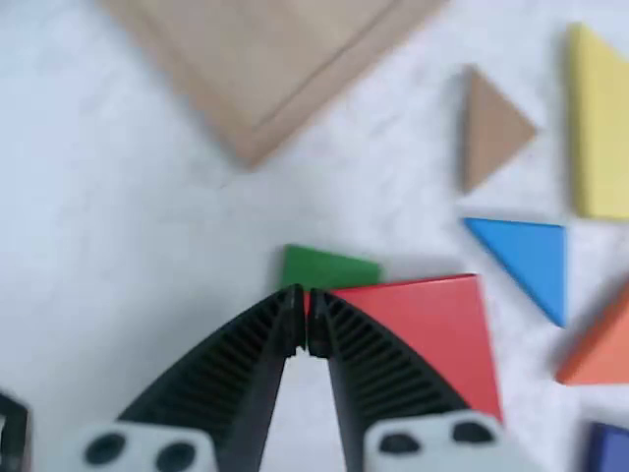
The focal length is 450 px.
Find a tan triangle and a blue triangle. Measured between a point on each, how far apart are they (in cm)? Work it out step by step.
Tan triangle: at (491, 129), depth ~ 17.6 cm
Blue triangle: at (531, 260), depth ~ 16.8 cm
Difference in the image plane ~ 5.2 cm
Depth difference = 17.6 - 16.8 = 0.8 cm
Distance = sqrt(difference in the image plane**2 + depth difference**2) = sqrt(5.2**2 + 0.8**2) = 5.3 cm
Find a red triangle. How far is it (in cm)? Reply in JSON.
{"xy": [423, 335], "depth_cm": 16.6}
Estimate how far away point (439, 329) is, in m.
0.166
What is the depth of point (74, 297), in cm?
19.5
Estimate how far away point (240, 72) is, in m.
0.193
